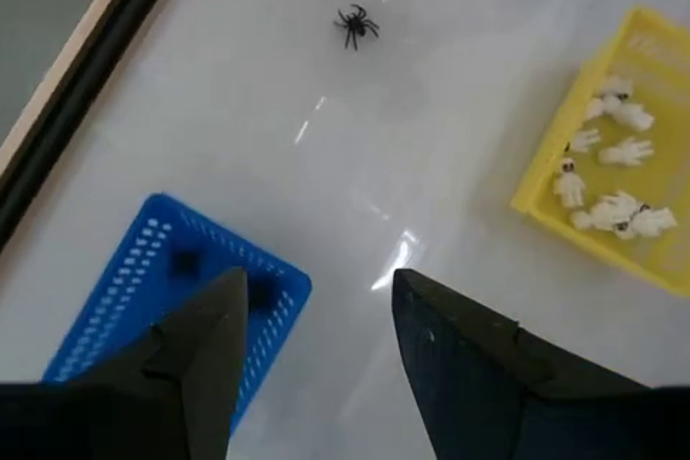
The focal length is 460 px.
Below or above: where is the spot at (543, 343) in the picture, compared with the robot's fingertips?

below

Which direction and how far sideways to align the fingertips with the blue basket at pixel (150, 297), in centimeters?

left by 10.2 cm

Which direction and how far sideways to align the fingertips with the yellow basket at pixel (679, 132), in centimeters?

right by 27.9 cm

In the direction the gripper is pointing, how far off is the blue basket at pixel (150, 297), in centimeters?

approx. 18.7 cm

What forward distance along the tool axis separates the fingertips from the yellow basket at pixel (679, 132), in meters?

approx. 0.236 m

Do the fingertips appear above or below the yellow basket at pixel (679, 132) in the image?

below

